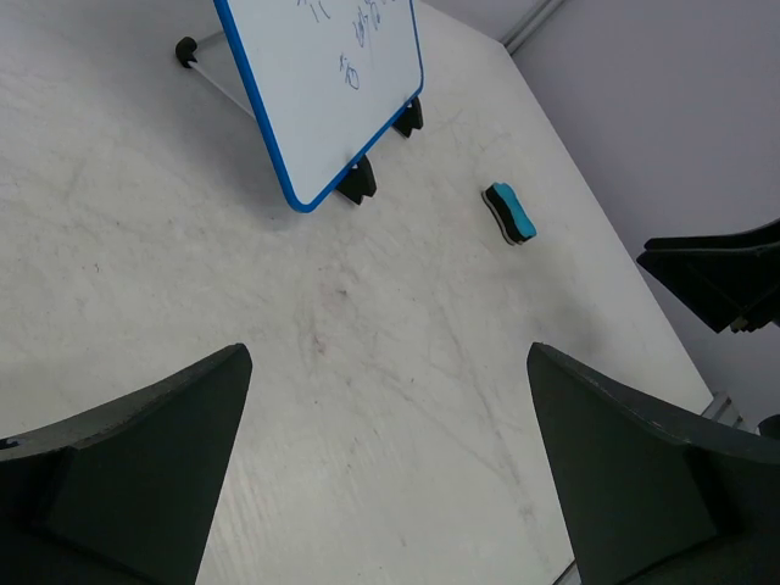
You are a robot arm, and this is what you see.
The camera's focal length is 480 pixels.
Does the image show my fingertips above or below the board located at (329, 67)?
below
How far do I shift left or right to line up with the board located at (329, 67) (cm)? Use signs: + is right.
-4.3
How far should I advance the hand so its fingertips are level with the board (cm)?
25.5
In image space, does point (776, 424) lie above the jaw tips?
no
